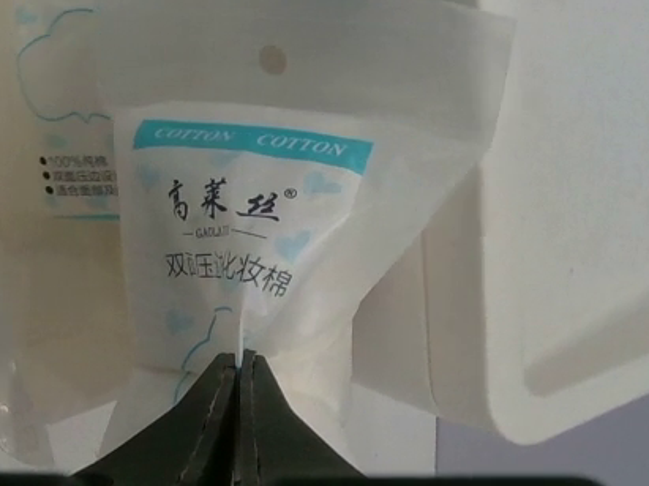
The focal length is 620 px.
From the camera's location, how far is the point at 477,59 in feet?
0.483

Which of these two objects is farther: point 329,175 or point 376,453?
point 376,453

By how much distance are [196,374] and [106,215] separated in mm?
92

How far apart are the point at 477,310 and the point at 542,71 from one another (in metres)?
0.064

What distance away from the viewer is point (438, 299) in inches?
6.95

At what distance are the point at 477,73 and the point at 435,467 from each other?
51.3 cm

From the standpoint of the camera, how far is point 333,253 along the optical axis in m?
0.149

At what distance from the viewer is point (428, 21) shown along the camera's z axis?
148 millimetres

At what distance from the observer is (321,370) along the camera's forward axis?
0.545 feet

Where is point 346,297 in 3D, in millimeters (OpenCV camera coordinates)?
(5, 14, 158)

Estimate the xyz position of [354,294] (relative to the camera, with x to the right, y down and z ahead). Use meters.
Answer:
(0.007, 0.013, 0.159)

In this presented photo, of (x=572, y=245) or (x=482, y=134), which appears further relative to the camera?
(x=572, y=245)

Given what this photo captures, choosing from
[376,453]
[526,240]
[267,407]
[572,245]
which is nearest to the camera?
[267,407]

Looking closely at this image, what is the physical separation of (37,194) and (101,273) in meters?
0.035

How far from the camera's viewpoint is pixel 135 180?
0.149 metres

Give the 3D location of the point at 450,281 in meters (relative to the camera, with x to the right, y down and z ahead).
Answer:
(0.034, 0.011, 0.172)

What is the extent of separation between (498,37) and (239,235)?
0.242 feet

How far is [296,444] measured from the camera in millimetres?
87

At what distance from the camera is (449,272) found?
17.2 cm

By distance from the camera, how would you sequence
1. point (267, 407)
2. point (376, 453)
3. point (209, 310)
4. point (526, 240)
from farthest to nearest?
point (376, 453)
point (526, 240)
point (209, 310)
point (267, 407)

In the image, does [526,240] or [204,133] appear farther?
[526,240]

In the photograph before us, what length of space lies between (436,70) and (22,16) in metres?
0.132

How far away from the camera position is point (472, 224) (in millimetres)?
164
